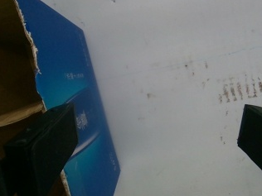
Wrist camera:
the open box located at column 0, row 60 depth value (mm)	235
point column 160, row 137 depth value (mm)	306
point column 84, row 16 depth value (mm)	283
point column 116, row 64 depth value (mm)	291
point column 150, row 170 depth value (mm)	317
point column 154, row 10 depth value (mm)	273
